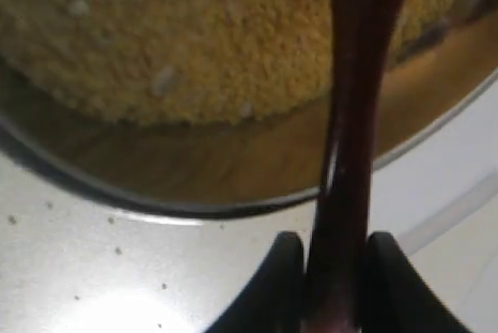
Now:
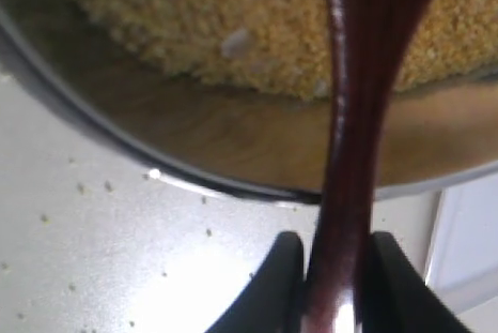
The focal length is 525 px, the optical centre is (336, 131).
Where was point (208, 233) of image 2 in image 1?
[118, 252]
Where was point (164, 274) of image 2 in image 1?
[76, 299]
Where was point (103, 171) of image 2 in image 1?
[8, 209]
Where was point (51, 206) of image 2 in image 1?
out of view
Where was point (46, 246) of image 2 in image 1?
out of view
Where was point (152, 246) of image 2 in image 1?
[63, 274]
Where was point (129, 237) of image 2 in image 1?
[39, 268]
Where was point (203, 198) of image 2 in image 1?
[112, 220]
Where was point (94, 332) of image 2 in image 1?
out of view
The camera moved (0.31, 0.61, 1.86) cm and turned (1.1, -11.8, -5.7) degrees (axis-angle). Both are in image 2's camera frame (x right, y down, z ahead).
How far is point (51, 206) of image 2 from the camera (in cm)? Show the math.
Same point in image 1: out of view, so can't triangulate
Depth by eye ≈ 15.1 cm
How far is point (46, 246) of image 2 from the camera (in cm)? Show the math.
Same point in image 1: out of view, so can't triangulate
Depth by eye ≈ 16.2 cm
